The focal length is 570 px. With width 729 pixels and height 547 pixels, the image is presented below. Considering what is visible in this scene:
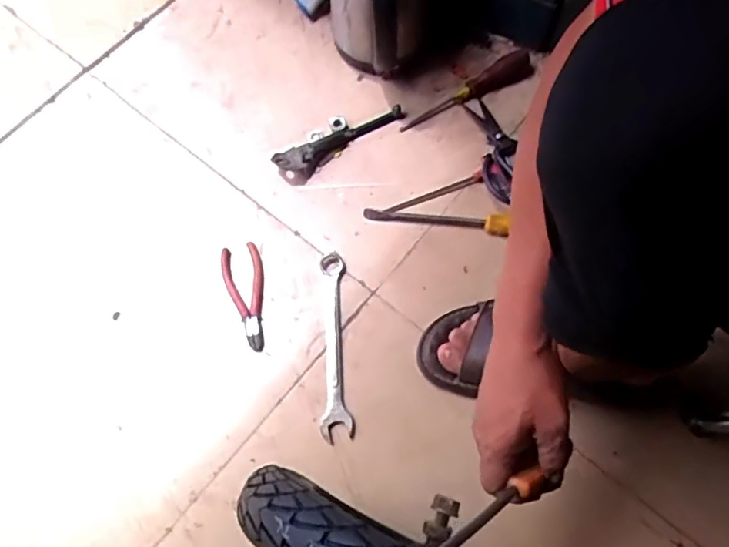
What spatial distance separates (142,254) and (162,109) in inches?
9.62

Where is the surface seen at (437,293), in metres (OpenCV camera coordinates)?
(0.098, 0.026, 0.766)

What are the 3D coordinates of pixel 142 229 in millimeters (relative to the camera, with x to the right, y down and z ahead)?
(-305, -61, 797)

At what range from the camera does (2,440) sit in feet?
2.403

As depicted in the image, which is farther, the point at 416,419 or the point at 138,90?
the point at 138,90

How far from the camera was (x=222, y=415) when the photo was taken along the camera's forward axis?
71.2 centimetres

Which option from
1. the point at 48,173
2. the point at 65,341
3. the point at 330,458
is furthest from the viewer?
the point at 48,173

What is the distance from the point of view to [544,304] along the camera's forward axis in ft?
1.579

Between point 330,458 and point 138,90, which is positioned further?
point 138,90

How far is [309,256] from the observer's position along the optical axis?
0.780 metres

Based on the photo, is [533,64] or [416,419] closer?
[416,419]

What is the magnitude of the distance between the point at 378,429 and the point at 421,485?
8.3cm

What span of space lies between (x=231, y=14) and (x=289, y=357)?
2.002ft

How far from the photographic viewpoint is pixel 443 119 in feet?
2.835

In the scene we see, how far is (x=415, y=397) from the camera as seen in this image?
72.8 cm

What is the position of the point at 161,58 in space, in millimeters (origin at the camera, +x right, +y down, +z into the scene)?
(-324, -342, 920)

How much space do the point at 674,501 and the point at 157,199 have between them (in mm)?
780

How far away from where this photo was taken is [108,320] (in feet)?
2.491

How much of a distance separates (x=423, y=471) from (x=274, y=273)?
0.317m

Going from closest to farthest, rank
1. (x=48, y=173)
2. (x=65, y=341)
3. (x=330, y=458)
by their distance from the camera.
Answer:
(x=330, y=458) < (x=65, y=341) < (x=48, y=173)

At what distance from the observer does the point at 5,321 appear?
0.773m

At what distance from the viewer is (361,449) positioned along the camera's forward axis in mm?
700

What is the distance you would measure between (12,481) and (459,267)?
0.615 metres
